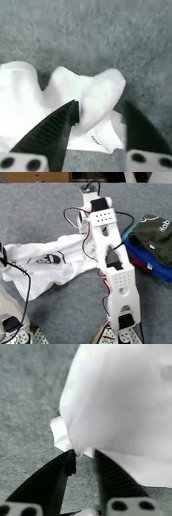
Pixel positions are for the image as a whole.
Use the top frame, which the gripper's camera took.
(1) The surface at (71, 54) or the surface at (146, 163), farther from camera?
A) the surface at (71, 54)
B) the surface at (146, 163)
Solution: A
(2) Distance of the surface at (35, 55) from the lens?
A) 19.2 cm
B) 11.6 cm
Solution: A
(3) Measure the surface at (32, 33) to the surface at (146, 163), straight line.
A) 29.7 cm
B) 17.0 cm
C) 9.8 cm
Solution: B
(4) Estimate the camera's range to the surface at (37, 61).
A) 19.4 cm
B) 40.2 cm
C) 9.4 cm
D) 83.3 cm
Solution: A
(5) Has the surface at (39, 29) got more than 33 cm of space between it and the camera?
A) Yes
B) No
Solution: B
(6) Tell me how far into the scene the surface at (32, 33) sits, measured from the camera.
A) 18.5 cm
B) 31.0 cm
C) 11.0 cm
Solution: A
(7) How far is it from the surface at (138, 16) over to the surface at (39, 29)?
A) 10.8 cm
B) 5.7 cm
Solution: A
